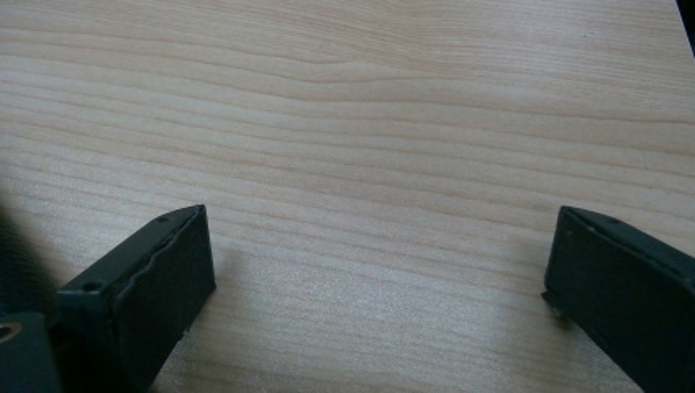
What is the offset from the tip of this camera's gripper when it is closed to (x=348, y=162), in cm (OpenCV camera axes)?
(-0.8, -1.7, 0.1)

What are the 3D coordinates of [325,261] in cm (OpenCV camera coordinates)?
(-0.6, 1.8, 9.9)

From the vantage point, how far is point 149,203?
4.22 inches

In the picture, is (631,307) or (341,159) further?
(341,159)

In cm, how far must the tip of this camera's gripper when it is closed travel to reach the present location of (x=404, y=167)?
1.8

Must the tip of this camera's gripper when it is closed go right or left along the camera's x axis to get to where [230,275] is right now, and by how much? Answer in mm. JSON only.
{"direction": "left", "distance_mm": 41}

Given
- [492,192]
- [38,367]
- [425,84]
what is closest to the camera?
[38,367]

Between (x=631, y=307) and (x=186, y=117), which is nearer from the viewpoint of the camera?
(x=631, y=307)

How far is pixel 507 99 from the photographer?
0.124m

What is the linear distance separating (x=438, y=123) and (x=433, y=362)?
74mm

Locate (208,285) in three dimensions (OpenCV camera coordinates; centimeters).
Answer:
(-3.6, 2.3, 9.3)

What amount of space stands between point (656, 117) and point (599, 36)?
0.132 ft

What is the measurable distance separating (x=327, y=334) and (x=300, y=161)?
0.053 metres

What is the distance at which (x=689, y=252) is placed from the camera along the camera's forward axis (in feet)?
0.322

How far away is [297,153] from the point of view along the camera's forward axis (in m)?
0.115

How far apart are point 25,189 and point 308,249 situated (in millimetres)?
91

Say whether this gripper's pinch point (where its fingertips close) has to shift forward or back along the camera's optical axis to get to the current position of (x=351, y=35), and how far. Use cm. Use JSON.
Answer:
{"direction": "forward", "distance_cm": 2.8}

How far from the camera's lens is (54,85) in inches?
5.11

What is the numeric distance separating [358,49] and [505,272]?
0.311ft

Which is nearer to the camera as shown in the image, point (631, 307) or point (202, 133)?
point (631, 307)

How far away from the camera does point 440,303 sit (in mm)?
93

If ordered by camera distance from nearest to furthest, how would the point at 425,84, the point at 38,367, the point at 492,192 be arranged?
the point at 38,367 → the point at 492,192 → the point at 425,84

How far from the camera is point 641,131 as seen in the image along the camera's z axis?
0.117 m

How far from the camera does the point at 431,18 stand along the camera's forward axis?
144 mm

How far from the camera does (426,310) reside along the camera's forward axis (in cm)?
9.2

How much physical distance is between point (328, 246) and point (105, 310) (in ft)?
0.184

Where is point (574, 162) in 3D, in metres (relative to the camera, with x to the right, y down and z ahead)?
(0.072, -0.011, 0.112)
